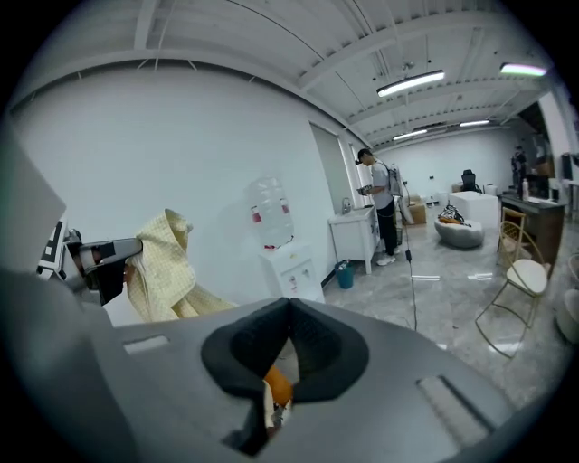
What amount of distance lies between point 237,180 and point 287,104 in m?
1.456

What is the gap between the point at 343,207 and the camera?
7.001 feet

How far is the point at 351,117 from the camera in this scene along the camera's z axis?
2527mm

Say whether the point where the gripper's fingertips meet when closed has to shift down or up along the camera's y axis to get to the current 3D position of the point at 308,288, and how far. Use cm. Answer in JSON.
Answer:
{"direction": "down", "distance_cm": 33.1}

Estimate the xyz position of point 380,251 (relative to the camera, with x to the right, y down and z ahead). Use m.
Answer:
(1.513, 0.345, 2.048)

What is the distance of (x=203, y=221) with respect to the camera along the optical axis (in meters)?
0.793

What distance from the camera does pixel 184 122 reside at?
0.670 metres

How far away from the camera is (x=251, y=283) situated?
1.004m

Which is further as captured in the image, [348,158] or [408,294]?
[348,158]

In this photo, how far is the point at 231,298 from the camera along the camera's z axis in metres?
0.876

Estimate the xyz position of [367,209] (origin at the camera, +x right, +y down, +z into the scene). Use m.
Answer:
(1.184, -0.341, 1.922)

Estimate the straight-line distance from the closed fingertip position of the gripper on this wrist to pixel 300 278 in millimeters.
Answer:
784

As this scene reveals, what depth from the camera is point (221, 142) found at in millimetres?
877

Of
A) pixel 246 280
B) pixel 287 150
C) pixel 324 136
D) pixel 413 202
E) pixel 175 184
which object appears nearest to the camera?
pixel 175 184

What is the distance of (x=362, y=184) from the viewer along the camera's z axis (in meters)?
3.468

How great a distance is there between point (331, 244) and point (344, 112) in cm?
294.1

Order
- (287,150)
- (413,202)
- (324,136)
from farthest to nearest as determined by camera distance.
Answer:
(413,202), (324,136), (287,150)

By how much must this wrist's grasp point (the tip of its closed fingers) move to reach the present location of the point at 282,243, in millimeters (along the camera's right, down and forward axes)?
(-45, 27, 772)

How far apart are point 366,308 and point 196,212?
162.1 centimetres

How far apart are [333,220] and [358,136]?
3294mm

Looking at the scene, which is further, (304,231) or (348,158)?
(348,158)

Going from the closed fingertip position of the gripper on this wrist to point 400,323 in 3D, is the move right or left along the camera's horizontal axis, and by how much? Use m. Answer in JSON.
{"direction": "right", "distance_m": 0.896}

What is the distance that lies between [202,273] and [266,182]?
2.336ft

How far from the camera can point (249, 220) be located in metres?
1.030

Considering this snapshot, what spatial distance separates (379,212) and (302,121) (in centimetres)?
168.3

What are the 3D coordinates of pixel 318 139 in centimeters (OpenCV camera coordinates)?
(50.7, -165.7, 216.1)

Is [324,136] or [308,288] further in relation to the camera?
[324,136]
